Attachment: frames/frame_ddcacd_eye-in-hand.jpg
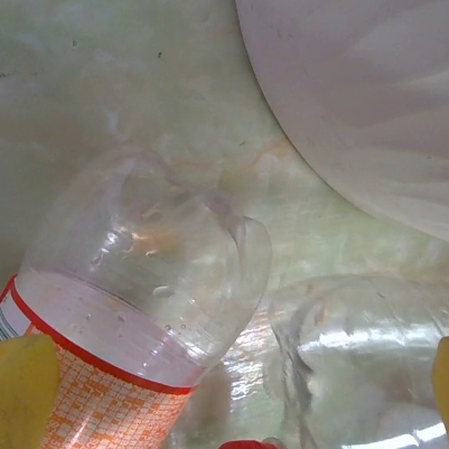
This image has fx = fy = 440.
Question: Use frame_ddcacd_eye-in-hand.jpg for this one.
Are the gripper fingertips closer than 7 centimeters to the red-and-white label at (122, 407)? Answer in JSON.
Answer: {"value": true}

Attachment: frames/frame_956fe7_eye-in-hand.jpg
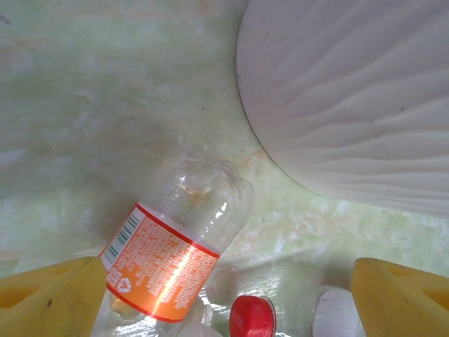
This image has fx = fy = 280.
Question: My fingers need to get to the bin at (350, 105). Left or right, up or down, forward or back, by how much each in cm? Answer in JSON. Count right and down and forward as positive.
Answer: {"right_cm": 5.0, "down_cm": -4.0, "forward_cm": 4.4}

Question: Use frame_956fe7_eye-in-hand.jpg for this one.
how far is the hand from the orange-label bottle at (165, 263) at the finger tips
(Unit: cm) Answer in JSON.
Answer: {"value_cm": 5.3}

